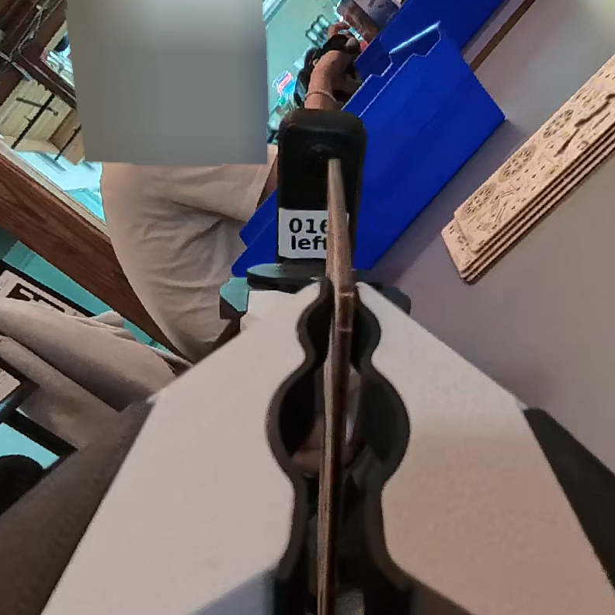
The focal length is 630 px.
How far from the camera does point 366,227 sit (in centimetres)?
58.6

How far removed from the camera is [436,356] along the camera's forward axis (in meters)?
0.105

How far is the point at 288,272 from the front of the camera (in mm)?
327

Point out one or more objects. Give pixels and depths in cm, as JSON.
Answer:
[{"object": "white shirt", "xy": [177, 241], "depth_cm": 122.2}]

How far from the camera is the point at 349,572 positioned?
29.0 centimetres

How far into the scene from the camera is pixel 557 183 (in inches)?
14.67

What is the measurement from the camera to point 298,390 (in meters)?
0.100

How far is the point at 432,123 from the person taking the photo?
0.560m

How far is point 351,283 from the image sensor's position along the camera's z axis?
5.11 inches

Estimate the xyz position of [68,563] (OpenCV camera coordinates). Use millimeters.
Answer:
(-27, 29, 71)
